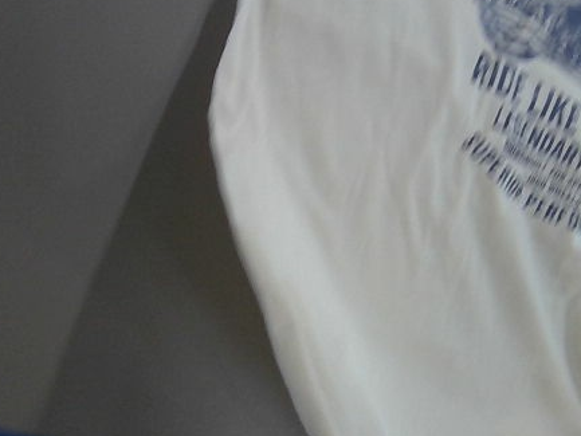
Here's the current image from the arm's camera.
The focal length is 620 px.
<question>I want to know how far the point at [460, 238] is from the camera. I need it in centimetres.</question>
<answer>33.4 centimetres</answer>
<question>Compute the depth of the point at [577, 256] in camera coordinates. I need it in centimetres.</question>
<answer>36.9 centimetres</answer>
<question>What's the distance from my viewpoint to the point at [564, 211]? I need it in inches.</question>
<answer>14.3 inches</answer>
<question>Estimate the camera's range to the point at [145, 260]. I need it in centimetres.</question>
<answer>27.7 centimetres</answer>
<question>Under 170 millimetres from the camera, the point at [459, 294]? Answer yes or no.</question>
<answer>no</answer>
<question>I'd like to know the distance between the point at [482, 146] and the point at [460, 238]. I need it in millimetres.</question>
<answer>52 millimetres</answer>
